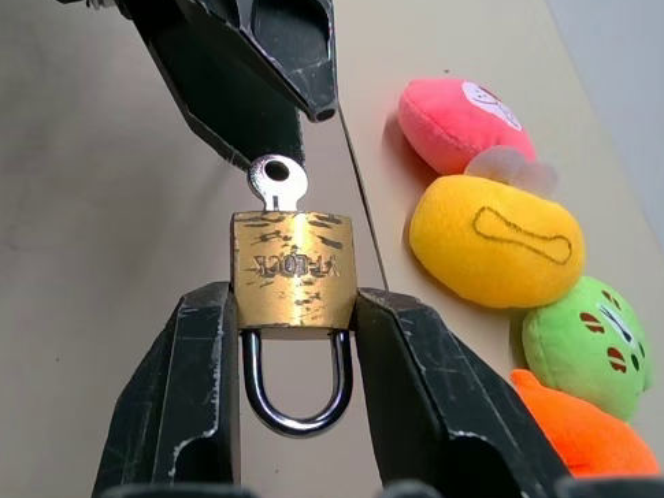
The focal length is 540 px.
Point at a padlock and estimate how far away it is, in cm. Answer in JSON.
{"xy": [293, 261], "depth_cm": 10.7}
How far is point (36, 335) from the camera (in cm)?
18.0
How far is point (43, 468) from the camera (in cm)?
16.5
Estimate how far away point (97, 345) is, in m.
0.19
